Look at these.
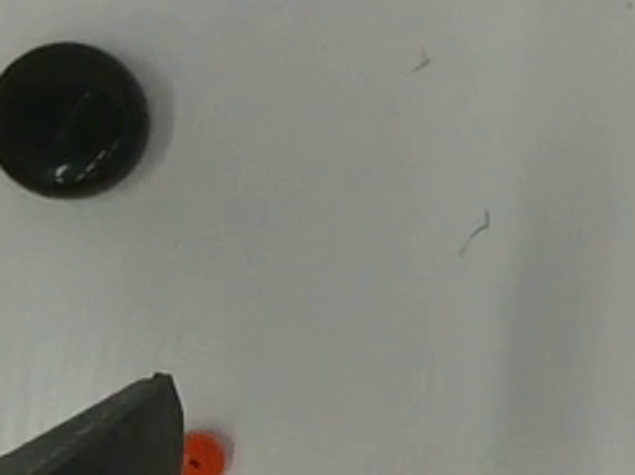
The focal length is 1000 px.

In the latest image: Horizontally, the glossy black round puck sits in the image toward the left.
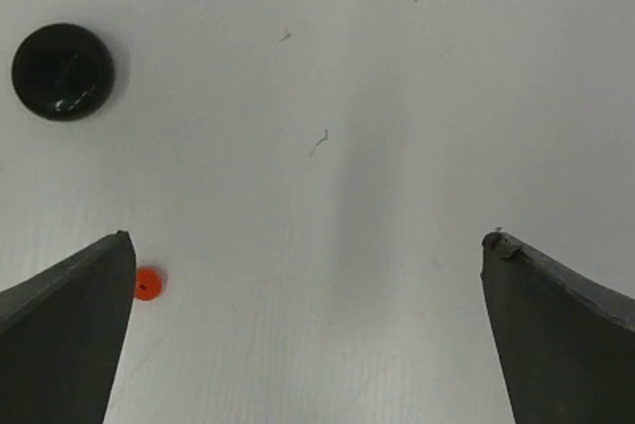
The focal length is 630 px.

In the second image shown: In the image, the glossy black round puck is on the left.
